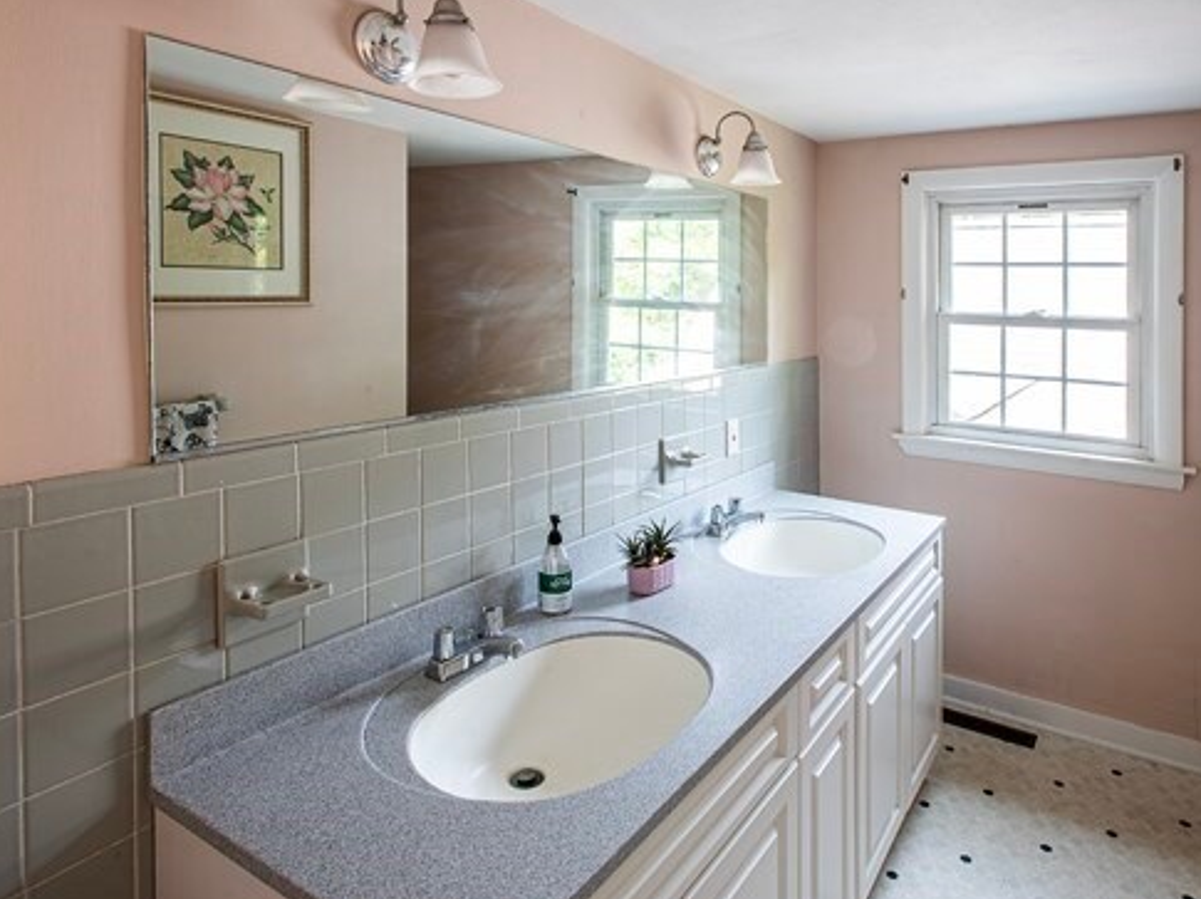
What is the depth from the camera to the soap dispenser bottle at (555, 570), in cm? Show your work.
Edges: (554, 513), (554, 615)
Physical span across the line of sight ≈ 21.8 cm
Span in pixels = 615 − 513 = 102 px
Focal length ≈ 810 px
Distance = focal length × physical span ÷ span in pixels = 810 × 21.8 ÷ 102 = 173.1 cm
